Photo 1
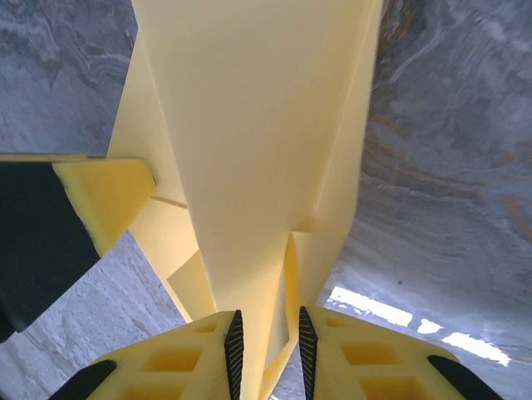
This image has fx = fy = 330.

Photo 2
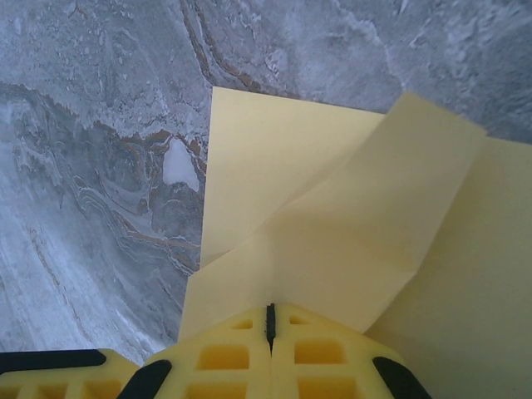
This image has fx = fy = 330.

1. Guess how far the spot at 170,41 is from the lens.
The depth is 10.8 cm.
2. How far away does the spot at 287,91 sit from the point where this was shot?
Looks like 8.2 cm.
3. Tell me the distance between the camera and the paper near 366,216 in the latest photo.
Its depth is about 7.2 cm.
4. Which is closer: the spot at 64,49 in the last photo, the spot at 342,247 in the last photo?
Pretty sure it's the spot at 342,247 in the last photo.
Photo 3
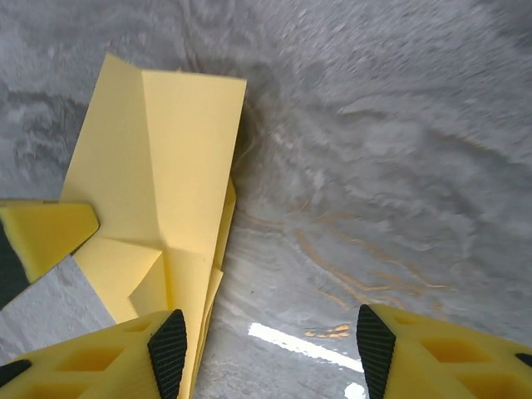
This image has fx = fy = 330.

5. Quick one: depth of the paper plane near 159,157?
I'd say 16.9 cm.
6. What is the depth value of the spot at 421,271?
Estimated at 13.1 cm.
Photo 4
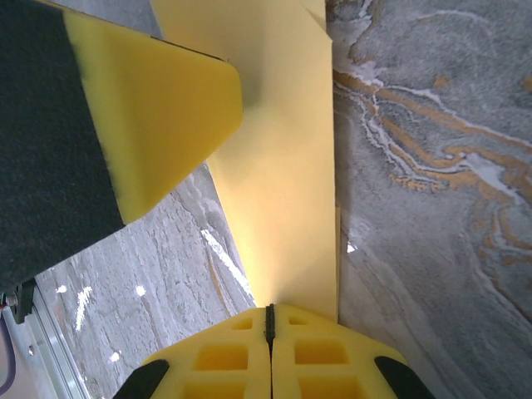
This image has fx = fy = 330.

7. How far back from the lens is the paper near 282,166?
Maybe 8.5 cm.
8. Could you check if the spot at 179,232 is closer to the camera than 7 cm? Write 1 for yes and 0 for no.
0
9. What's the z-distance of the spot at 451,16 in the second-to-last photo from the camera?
Close to 12.7 cm.
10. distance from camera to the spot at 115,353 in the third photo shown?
The camera is 7.1 cm from the spot at 115,353 in the third photo shown.
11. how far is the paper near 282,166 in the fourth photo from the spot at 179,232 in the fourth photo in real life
Best guess: 5.9 cm.
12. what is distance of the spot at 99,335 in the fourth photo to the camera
Maybe 19.6 cm.
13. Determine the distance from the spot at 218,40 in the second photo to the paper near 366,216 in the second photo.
Around 6.5 cm, point to point.
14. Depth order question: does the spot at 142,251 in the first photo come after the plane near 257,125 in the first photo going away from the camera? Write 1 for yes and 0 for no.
1
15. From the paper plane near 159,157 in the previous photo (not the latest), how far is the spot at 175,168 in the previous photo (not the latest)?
I'd say 1.2 cm.
